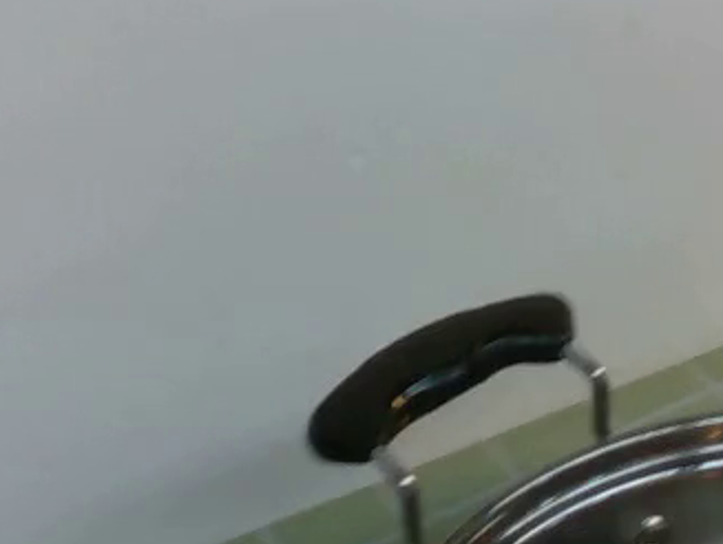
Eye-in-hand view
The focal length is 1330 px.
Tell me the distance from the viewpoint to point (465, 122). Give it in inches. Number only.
18.4

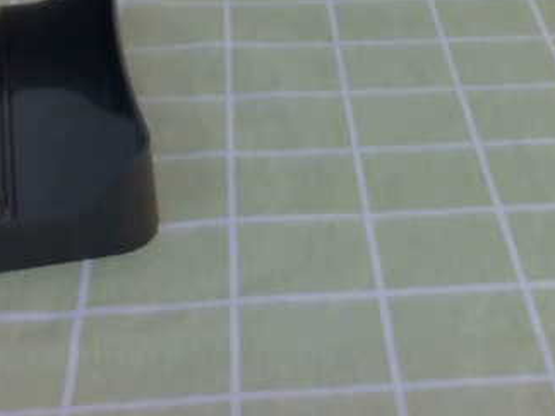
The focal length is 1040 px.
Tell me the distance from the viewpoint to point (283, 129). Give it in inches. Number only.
16.4

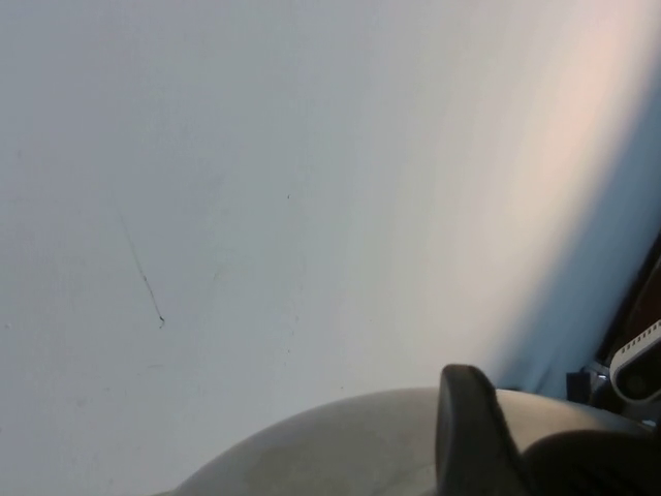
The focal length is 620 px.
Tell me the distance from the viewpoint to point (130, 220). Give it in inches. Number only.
16.6

